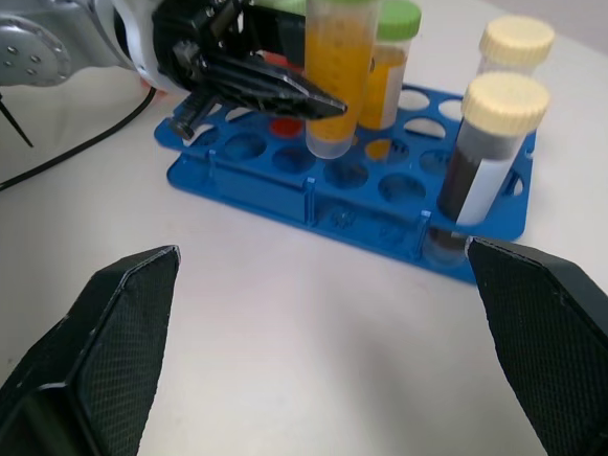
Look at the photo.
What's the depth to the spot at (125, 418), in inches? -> About 2.6in
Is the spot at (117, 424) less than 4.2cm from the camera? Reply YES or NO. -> NO
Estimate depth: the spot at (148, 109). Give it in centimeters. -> About 37.8cm
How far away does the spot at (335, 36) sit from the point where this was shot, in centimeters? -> About 18.6cm
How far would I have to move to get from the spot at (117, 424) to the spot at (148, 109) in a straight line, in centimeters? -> About 36.3cm
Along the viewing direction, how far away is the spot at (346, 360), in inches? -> About 8.9in
